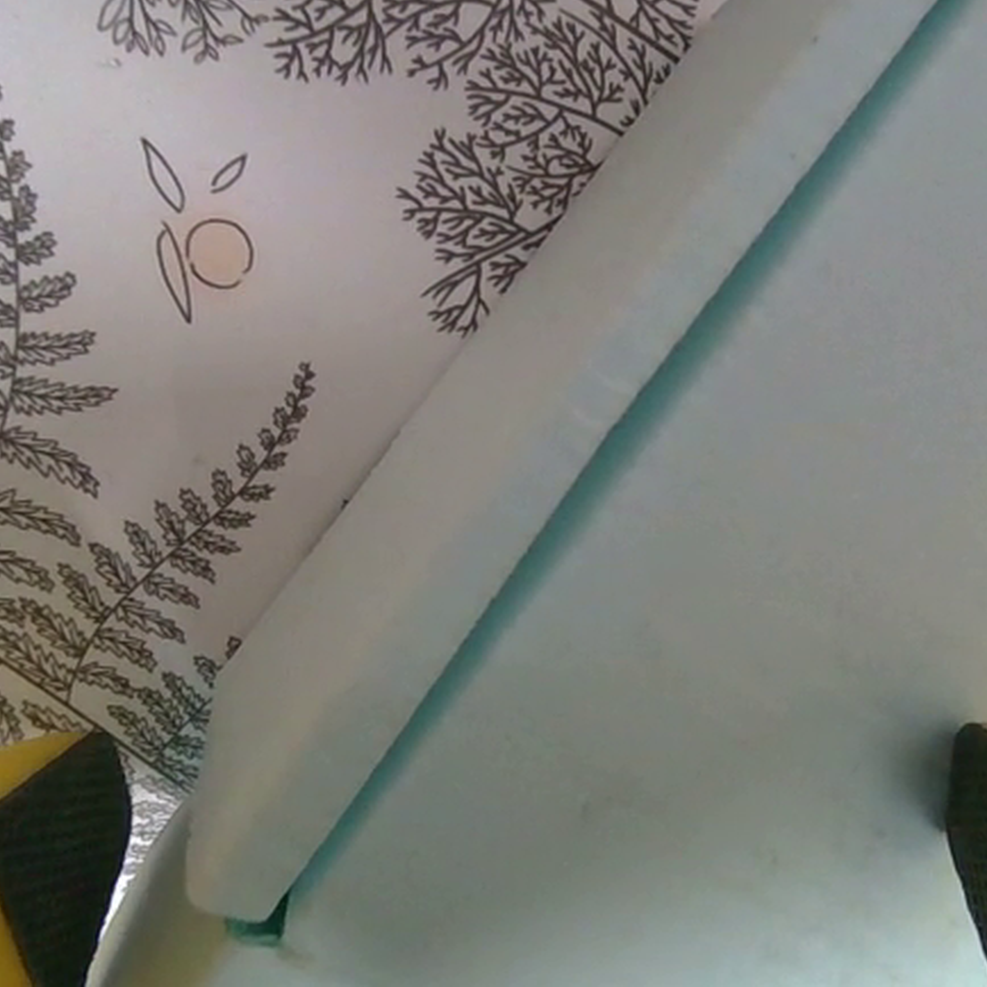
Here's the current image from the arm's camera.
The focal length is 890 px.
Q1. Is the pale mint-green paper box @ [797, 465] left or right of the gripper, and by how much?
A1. Right: 2.4 cm

